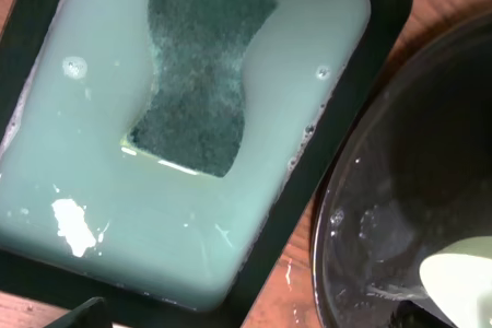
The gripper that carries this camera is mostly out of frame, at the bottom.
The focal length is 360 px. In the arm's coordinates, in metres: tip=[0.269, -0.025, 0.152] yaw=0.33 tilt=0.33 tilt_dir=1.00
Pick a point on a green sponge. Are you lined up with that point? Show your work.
Green sponge: pixel (200, 83)
Where the gripper would land: (190, 185)
Gap right in the picture ≈ 0.007 m
Gap up in the picture ≈ 0.067 m
Picture right, in the arm's axes = (cos(yaw), sin(yaw)) = (cos(0.33), sin(0.33)) = (0.946, 0.324)
Picture up, in the arm's axes = (-sin(yaw), cos(yaw)) = (-0.324, 0.946)
Move = gap right · picture right + gap up · picture up = 0.007 · (0.946, 0.324) + 0.067 · (-0.324, 0.946) = (-0.015, 0.066) m
Goal = tip + move = (0.269, -0.025) + (-0.015, 0.066) = (0.254, 0.041) m
Distance to move = √((-0.015)² + 0.066²) = 0.068 m
Lined up (within 0.02 m)? 0.068 ≥ 0.02, so no
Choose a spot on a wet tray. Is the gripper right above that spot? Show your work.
Wet tray: pixel (425, 180)
Where the gripper would land: (190, 185)
Gap right in the picture ≈ 0.188 m
Gap up in the picture ≈ -0.004 m
Picture right, in the arm's axes = (cos(yaw), sin(yaw)) = (cos(0.33), sin(0.33)) = (0.946, 0.324)
Picture up, in the arm's axes = (-sin(yaw), cos(yaw)) = (-0.324, 0.946)
Move = gap right · picture right + gap up · picture up = 0.188 · (0.946, 0.324) + (-0.004) · (-0.324, 0.946) = (0.179, 0.057) m
Goal = tip + move = (0.269, -0.025) + (0.179, 0.057) = (0.448, 0.032) m
Distance to move = √(0.179² + 0.057²) = 0.188 m
Lined up (within 0.02 m)? 0.188 ≥ 0.02, so no
